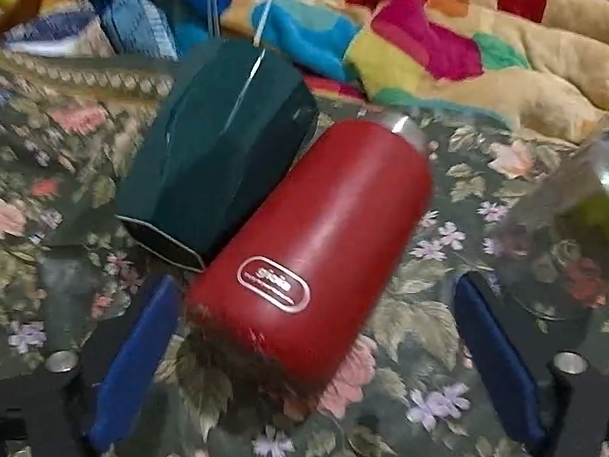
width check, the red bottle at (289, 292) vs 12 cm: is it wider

nope

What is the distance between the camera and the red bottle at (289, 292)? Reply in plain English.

12.5 cm from the camera.

